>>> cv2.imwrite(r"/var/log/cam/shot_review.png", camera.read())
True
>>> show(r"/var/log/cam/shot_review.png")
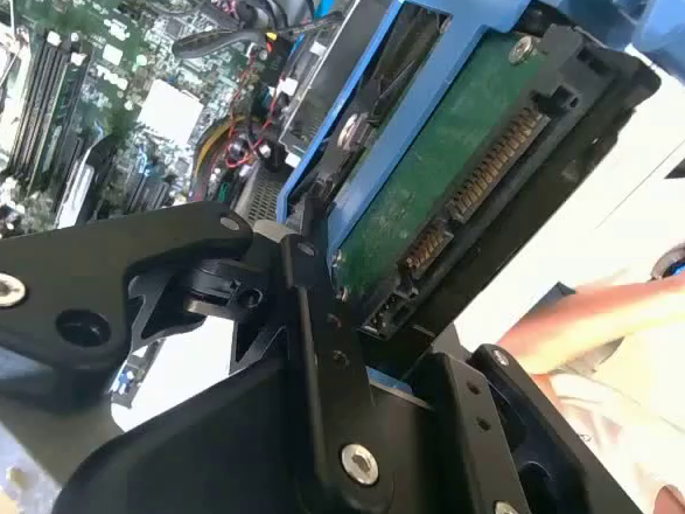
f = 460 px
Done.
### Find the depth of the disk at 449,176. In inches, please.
Looks like 4.2 inches.

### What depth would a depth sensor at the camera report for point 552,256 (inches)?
The camera is 20.2 inches from point 552,256.

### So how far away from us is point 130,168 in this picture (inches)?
It's about 16.9 inches away.

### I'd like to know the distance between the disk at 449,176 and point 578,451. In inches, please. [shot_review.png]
The distance is about 2.6 inches.

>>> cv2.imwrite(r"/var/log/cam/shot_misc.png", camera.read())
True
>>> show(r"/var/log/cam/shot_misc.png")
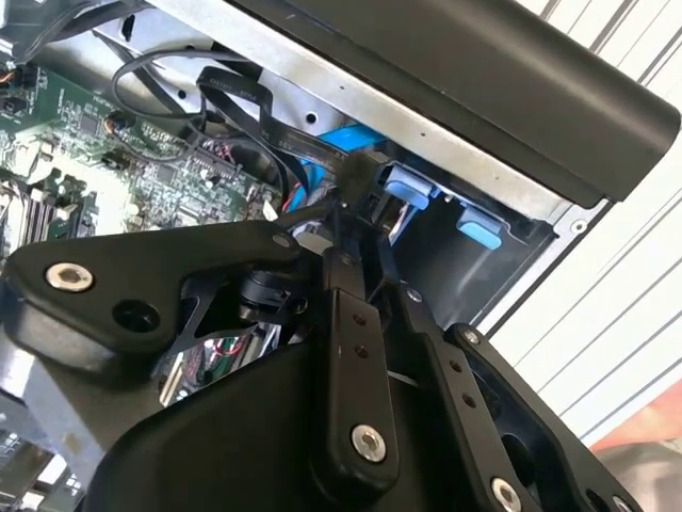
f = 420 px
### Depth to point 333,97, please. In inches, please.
Depth: 5.0 inches.

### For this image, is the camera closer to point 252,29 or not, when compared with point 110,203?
yes

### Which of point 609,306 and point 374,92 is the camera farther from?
Point 609,306 is deeper.

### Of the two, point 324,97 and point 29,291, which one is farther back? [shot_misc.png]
Point 324,97 is further away.

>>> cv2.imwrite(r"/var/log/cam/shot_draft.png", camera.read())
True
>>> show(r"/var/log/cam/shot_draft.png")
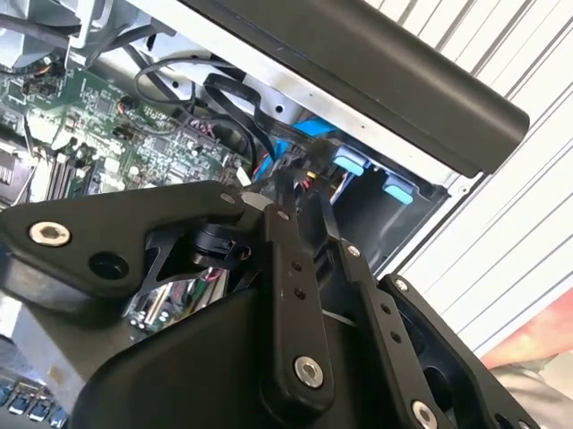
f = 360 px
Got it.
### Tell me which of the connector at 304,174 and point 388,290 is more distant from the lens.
Looks like the connector at 304,174.

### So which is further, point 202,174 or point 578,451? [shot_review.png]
Point 202,174 is further.

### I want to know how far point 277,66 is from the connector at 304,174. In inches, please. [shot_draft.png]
It comes to 2.3 inches.

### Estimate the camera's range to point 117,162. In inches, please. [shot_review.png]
Looks like 16.7 inches.

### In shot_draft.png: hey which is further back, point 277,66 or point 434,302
Point 434,302.

